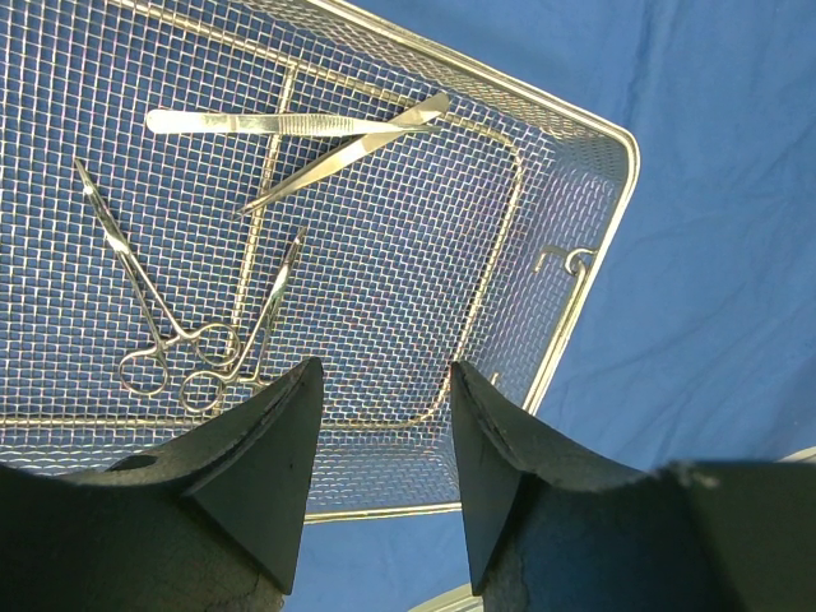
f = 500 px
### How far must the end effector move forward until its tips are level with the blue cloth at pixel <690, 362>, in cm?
18.8

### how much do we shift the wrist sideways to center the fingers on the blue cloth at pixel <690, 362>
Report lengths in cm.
right: 27.6

